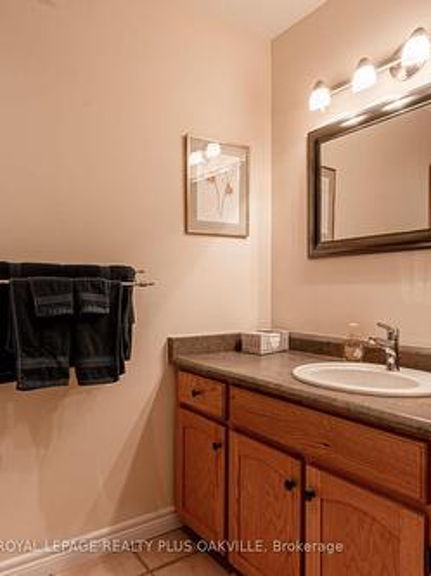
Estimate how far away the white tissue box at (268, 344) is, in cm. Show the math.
Endpoints: (240, 342), (289, 342)
Physical span ≈ 23.0 cm
Span in pixels = 289 - 240 = 49 px
Focal length ≈ 390 px
Depth = focal length × physical span / span in pixels = 390 × 23.0 / 49 = 183.1 cm
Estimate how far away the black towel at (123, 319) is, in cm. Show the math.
Endpoints: (122, 265), (122, 361)
Physical span ≈ 38.1 cm
Span in pixels = 361 - 265 = 96 px
Depth = focal length × physical span / span in pixels = 390 × 38.1 / 96 = 154.8 cm
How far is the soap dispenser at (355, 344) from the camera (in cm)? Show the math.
Endpoints: (355, 322), (352, 361)
Physical span ≈ 15.8 cm
Span in pixels = √((355 - 352)² + (361 - 322)²) = 39 px
Depth = focal length × physical span / span in pixels = 390 × 15.8 / 39 = 158.0 cm
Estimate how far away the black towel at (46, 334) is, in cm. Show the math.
Endpoints: (40, 277), (44, 388)
Physical span ≈ 38.2 cm
Span in pixels = √((44 - 40)² + (388 - 277)²) = 111 px
Depth = focal length × physical span / span in pixels = 390 × 38.2 / 111 = 134.2 cm
